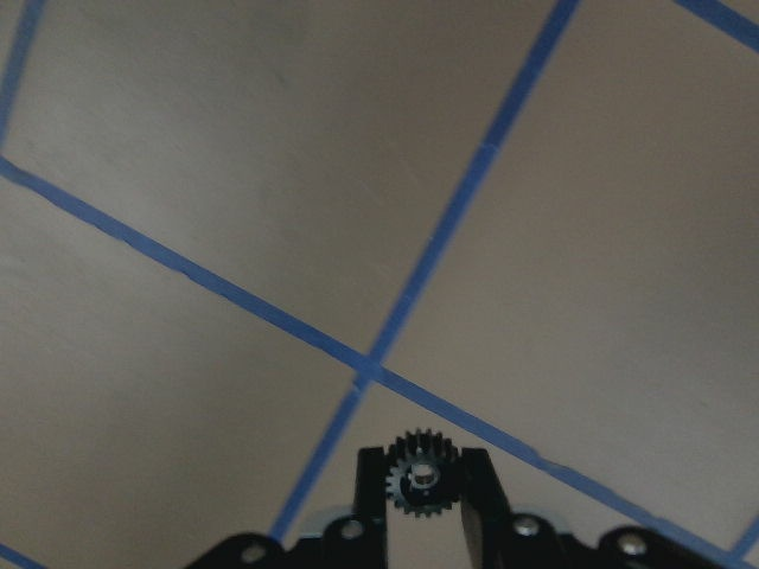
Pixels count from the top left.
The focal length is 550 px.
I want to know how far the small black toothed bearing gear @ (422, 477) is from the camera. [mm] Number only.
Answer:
152
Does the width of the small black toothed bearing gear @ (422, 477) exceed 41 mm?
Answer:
no
